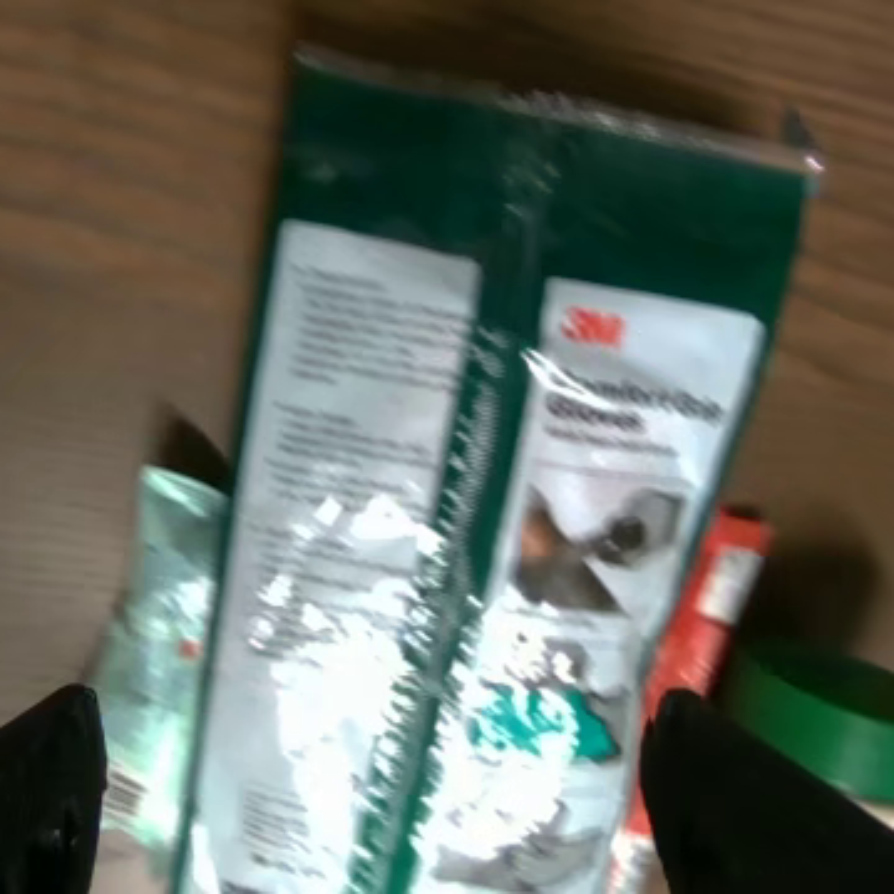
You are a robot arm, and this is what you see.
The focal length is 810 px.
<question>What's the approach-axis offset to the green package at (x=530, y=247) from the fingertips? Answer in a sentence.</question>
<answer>Depth-wise, along the approach, the green package at (x=530, y=247) lies in front of the fingers by 14 centimeters.</answer>
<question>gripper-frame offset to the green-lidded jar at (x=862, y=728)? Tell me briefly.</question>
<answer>Move 14 centimeters right, 10 centimeters down and 10 centimeters forward.</answer>
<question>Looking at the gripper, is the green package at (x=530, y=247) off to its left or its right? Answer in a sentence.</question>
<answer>The lateral correction needed for the green package at (x=530, y=247) is to the right.</answer>
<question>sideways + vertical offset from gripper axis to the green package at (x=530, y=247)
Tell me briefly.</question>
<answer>You'd move 4 centimeters right and 3 centimeters up.</answer>
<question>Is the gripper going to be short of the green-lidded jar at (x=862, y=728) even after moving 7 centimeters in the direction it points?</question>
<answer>Yes.</answer>
